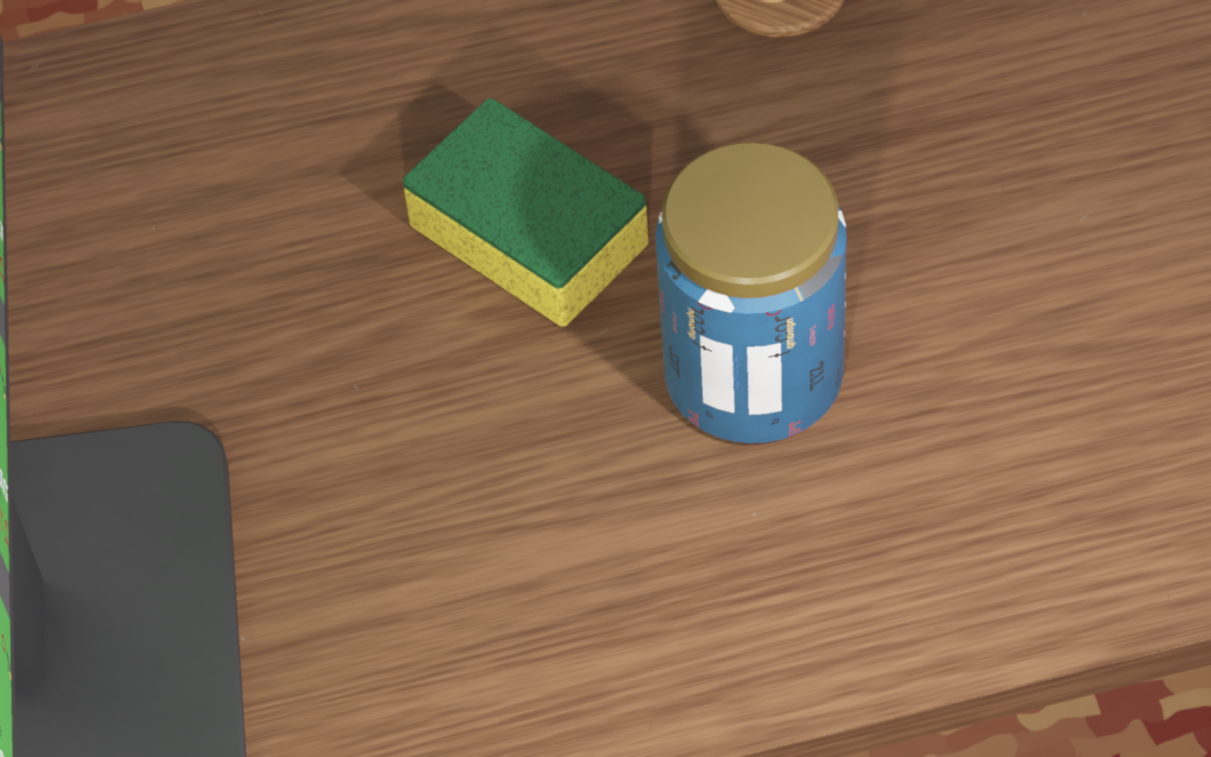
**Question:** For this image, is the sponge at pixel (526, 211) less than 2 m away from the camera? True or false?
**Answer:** True

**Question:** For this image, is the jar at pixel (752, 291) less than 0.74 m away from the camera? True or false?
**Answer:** False

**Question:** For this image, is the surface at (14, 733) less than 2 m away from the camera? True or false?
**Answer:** True

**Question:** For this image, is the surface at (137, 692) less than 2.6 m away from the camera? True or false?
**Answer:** True

